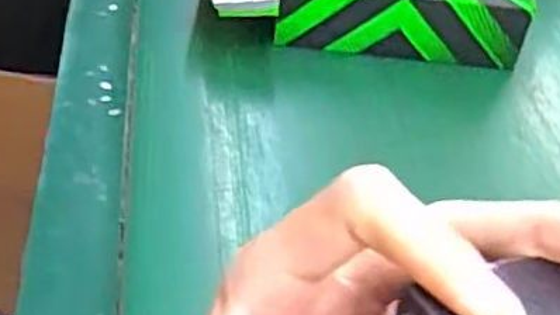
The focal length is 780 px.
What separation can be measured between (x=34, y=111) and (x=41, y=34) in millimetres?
311

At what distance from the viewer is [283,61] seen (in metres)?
0.590

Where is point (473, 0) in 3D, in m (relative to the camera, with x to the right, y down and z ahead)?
(0.136, -0.111, 0.559)

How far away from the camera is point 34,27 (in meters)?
1.123

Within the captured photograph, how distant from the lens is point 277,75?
0.590m

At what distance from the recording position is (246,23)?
575mm

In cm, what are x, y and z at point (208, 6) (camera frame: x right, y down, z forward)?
(-5.2, -11.0, 56.3)

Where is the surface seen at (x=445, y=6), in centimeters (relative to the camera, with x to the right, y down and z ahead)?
(11.8, -10.9, 56.6)

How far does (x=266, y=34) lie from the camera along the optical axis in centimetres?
58.4

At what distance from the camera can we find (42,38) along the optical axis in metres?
1.137

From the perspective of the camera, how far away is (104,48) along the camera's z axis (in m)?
0.562

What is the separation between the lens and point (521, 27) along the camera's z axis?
0.571m

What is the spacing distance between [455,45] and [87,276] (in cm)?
32.6

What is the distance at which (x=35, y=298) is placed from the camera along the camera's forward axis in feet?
1.296

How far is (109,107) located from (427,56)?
241 mm
